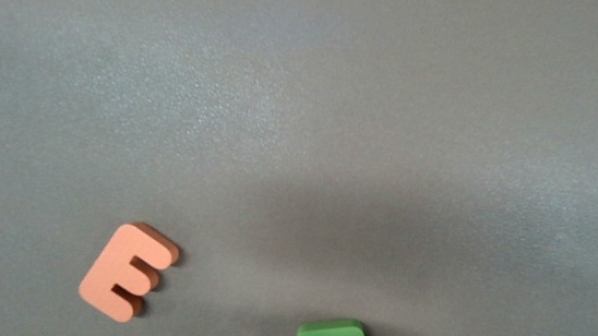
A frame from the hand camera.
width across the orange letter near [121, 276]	2.0 cm.
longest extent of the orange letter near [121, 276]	3.3 cm.
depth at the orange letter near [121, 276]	14.1 cm.
